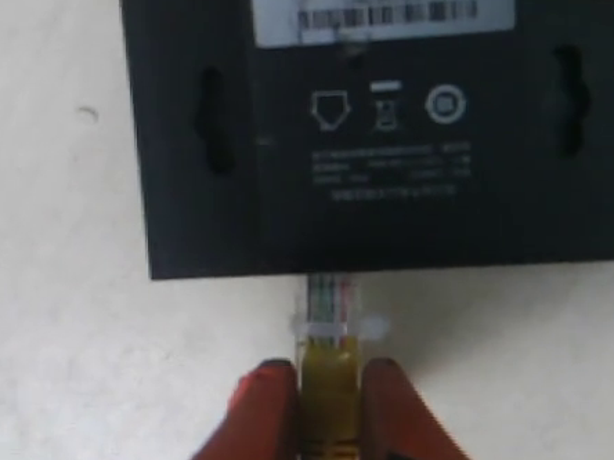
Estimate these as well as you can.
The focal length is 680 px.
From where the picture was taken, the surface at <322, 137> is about 10.6 centimetres away.
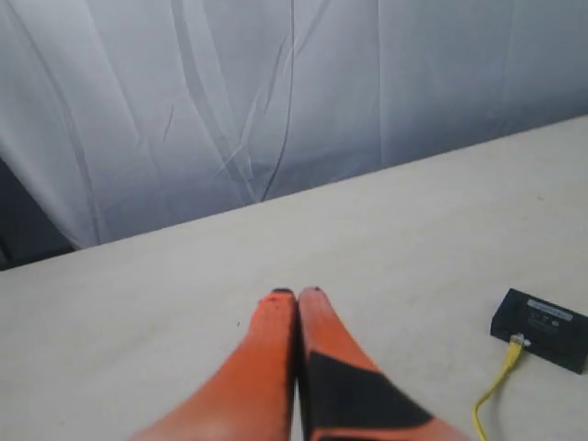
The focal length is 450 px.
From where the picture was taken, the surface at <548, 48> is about 83.2 centimetres away.
